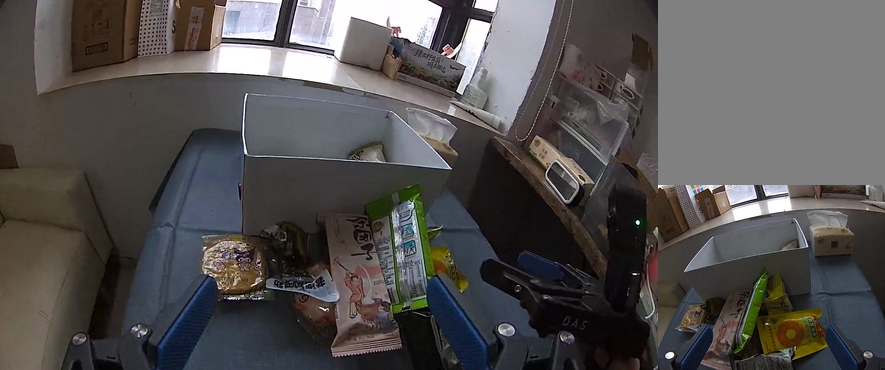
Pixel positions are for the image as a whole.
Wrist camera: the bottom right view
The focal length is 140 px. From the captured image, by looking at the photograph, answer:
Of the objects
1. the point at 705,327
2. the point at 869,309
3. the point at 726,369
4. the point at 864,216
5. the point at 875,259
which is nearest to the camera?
the point at 705,327

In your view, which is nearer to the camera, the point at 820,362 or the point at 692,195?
the point at 820,362

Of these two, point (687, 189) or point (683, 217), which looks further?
point (683, 217)

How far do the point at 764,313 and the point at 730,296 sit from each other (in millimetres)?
101

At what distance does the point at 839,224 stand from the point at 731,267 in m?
0.35

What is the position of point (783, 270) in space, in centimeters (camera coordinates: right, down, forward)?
(2.5, -1.3, 27.3)

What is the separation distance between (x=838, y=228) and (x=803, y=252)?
232 mm

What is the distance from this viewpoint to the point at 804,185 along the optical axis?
673 millimetres

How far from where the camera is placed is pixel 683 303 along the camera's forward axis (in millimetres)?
378

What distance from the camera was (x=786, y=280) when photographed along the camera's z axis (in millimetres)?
289

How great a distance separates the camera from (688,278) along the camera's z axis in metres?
0.29

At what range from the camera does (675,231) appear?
72.7 centimetres

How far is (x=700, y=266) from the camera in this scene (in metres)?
0.35

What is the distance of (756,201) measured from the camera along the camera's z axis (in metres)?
0.93

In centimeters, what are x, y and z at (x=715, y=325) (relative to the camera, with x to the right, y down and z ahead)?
(-11.2, 9.6, 24.4)

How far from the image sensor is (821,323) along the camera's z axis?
245mm

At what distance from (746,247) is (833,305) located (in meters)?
0.33
